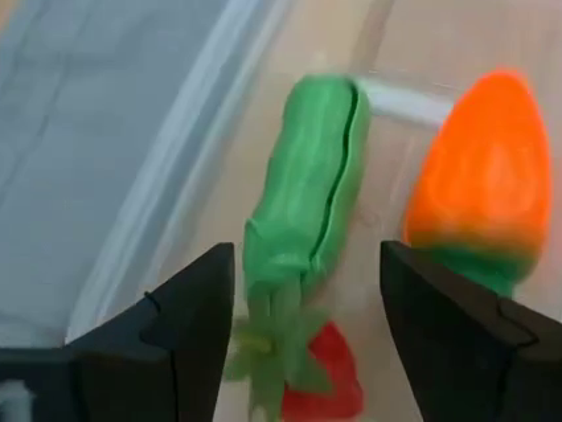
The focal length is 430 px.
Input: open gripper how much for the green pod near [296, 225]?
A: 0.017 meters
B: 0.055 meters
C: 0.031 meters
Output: C
